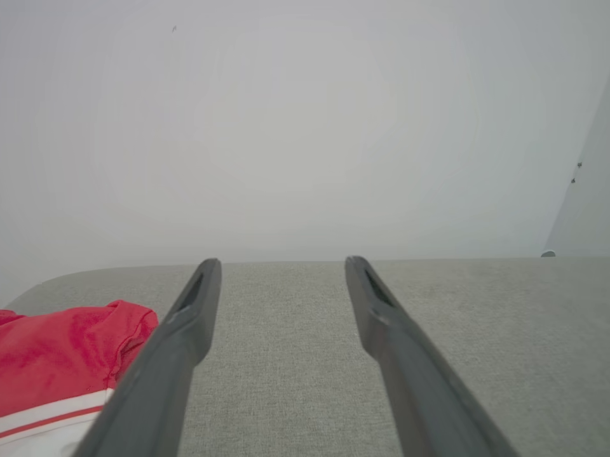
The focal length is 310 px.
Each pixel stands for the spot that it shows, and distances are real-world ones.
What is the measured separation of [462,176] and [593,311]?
32.7cm

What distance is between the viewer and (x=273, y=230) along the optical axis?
61.7 centimetres

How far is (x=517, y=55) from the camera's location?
54.6 centimetres

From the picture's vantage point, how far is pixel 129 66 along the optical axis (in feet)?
1.528

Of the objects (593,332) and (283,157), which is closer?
(593,332)

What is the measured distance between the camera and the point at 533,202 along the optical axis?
677 millimetres

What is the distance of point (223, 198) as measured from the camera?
577mm

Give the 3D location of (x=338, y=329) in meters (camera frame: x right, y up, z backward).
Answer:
(0.035, -0.106, -0.336)

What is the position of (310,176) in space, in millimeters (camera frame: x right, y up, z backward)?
(9, 98, -584)

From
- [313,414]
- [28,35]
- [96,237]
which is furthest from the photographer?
[96,237]

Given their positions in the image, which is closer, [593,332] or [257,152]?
[593,332]

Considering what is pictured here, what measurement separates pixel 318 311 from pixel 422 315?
0.116 meters

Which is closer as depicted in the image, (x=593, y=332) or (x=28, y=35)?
(x=593, y=332)

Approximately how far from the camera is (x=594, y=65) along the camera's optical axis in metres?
0.569

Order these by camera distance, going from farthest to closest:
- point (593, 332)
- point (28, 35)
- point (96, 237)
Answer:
point (96, 237), point (28, 35), point (593, 332)

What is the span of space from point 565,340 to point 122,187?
26.01 inches

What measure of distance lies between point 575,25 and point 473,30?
0.626ft

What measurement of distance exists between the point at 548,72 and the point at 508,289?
1.408ft

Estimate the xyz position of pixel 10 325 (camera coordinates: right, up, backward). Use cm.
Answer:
(-27.2, -9.0, -26.5)

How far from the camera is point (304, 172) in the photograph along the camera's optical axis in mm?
580

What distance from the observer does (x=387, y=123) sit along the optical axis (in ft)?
1.852

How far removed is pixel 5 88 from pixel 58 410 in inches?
20.92

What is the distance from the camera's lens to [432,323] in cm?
34.4
